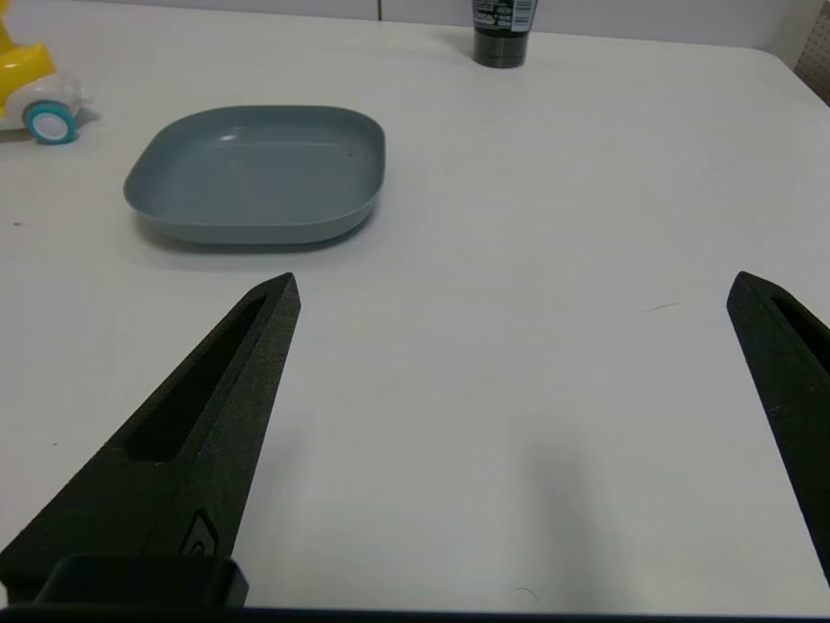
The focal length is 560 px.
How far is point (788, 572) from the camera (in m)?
0.182
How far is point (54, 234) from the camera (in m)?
0.292
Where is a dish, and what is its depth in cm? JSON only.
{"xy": [260, 173], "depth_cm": 33.7}
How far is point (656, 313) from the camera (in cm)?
27.0
